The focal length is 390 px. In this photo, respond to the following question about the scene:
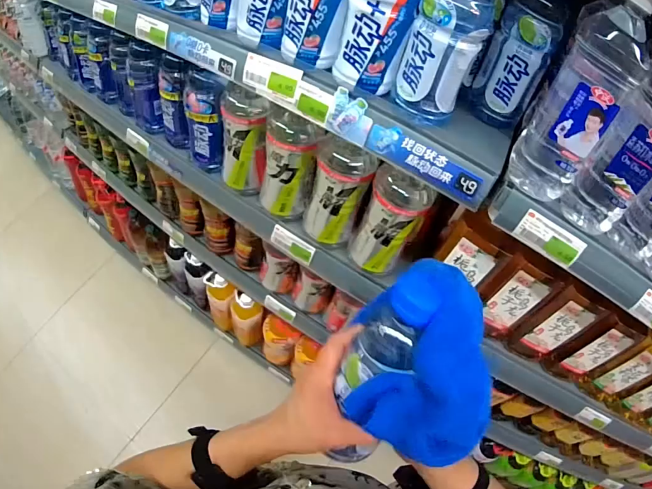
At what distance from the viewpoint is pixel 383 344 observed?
0.283 meters

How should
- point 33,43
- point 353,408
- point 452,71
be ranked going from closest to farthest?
point 353,408, point 452,71, point 33,43

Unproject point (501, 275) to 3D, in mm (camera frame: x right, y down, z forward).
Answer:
(245, 47, 504)

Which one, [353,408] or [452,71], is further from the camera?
[452,71]

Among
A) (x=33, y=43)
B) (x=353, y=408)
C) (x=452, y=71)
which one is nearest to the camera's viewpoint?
(x=353, y=408)

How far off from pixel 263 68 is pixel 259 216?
29.5 cm

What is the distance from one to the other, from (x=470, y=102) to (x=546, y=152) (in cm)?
13.6

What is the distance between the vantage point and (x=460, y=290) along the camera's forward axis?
269 mm

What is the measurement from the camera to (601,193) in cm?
32.4

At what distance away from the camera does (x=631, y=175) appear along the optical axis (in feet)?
0.904

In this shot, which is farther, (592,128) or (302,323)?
(302,323)

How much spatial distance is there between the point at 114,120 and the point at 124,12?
1.079 feet

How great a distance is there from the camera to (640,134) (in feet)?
0.811

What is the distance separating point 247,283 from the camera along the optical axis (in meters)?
0.933

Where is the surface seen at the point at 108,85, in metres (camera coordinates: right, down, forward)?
(-0.474, -0.335, 0.693)

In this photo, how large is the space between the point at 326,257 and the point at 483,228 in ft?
0.893

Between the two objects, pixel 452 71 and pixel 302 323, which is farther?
pixel 302 323

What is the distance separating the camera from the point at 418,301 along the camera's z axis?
0.865ft

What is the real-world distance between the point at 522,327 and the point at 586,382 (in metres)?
0.195

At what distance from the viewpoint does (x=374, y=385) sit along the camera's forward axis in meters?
0.260

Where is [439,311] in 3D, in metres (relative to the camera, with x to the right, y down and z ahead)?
(0.077, 0.047, 0.256)

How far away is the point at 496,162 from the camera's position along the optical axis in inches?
14.79

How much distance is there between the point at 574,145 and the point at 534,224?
0.325ft
